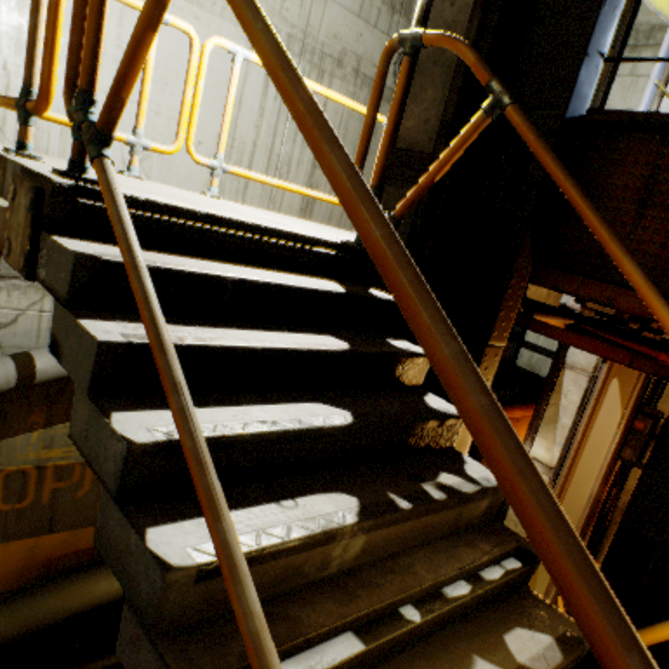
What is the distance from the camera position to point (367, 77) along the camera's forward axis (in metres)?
11.1

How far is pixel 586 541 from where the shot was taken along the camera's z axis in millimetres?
9290

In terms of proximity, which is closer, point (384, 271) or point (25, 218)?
point (384, 271)

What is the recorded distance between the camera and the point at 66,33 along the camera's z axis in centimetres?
795

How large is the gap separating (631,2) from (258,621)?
36.4 feet

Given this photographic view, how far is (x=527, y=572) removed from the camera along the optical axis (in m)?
2.76

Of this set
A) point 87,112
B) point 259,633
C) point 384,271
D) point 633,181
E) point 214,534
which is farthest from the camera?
point 633,181

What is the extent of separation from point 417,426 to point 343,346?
23.3 inches

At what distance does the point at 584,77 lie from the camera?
355 centimetres

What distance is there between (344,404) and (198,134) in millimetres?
7811

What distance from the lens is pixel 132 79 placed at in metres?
2.42

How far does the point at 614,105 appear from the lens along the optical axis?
950cm

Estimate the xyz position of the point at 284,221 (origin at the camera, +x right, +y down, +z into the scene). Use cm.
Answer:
(-40, -91, 472)

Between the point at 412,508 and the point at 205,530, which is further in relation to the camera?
the point at 412,508

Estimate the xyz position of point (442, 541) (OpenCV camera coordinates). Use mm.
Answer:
(545, 1038, 2674)

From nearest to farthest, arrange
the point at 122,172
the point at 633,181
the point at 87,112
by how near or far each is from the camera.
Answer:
1. the point at 87,112
2. the point at 633,181
3. the point at 122,172

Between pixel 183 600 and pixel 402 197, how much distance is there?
315 cm

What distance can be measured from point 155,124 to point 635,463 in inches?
362

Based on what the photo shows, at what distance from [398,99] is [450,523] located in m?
2.59

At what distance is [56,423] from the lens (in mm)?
9440

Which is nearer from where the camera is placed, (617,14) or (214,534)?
(214,534)

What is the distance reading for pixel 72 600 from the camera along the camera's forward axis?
30.3 ft

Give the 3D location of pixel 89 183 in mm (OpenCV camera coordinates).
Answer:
(-1153, -706, 2801)
